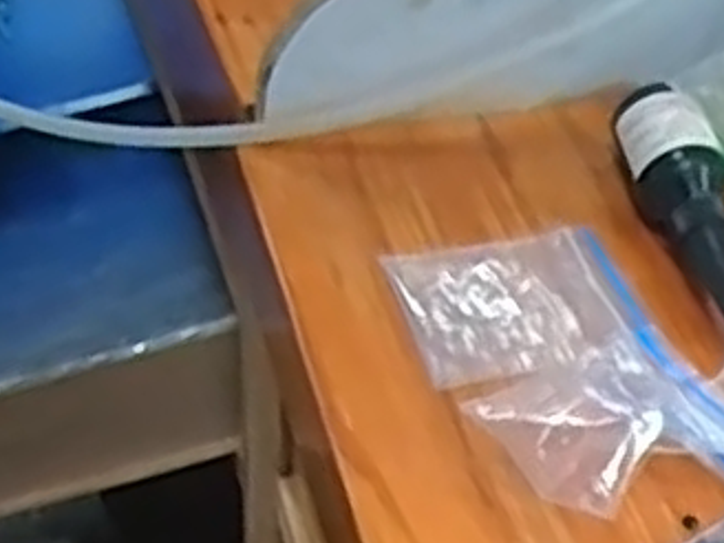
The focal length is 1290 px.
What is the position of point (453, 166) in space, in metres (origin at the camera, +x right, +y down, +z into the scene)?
(0.028, -0.033, 0.409)

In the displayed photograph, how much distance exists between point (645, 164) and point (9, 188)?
0.448 m

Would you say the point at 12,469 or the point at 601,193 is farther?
the point at 12,469

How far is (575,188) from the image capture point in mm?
410

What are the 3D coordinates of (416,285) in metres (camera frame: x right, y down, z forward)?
(0.015, 0.004, 0.368)

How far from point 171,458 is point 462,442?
33.8 centimetres

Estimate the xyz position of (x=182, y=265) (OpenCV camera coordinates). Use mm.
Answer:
(-102, -3, 724)

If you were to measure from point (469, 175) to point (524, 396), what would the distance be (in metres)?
0.090

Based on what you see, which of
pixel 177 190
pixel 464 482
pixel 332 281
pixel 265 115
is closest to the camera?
pixel 464 482

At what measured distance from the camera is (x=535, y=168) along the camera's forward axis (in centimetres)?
41.5

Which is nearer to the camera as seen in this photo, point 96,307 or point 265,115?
point 265,115

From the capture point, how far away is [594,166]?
0.416m

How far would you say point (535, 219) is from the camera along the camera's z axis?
0.400 metres

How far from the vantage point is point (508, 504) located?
1.047 ft

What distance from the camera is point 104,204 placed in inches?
29.05

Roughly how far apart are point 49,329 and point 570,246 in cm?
43.5

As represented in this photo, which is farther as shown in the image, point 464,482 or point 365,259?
point 365,259

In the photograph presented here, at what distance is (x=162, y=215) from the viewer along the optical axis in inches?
28.69

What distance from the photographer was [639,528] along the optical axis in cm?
31.6

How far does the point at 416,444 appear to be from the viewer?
1.082ft

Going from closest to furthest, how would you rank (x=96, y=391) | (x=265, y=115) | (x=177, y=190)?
(x=265, y=115) → (x=96, y=391) → (x=177, y=190)

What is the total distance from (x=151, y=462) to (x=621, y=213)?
32.1 centimetres

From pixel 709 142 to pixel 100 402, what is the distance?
31.6cm
